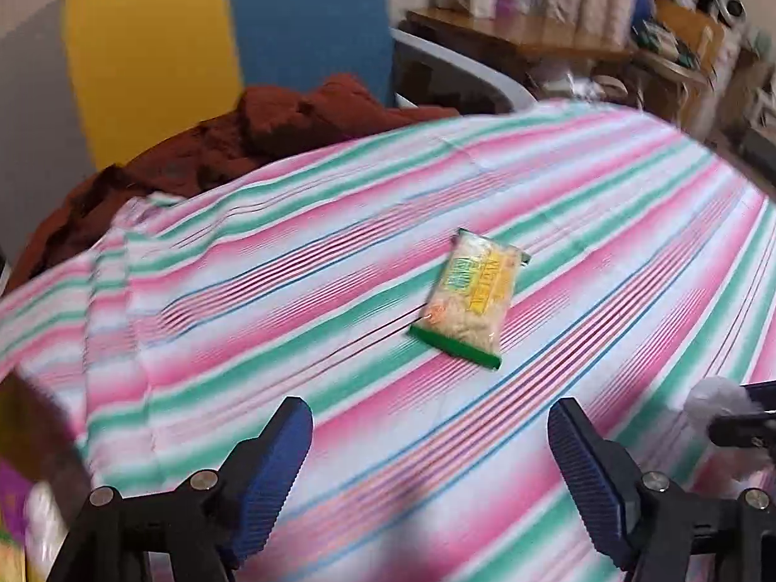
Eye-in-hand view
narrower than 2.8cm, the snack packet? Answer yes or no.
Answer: No
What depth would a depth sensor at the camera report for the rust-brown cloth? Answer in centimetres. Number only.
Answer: 54.9
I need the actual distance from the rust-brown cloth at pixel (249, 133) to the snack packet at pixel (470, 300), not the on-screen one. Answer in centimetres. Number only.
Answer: 51.5
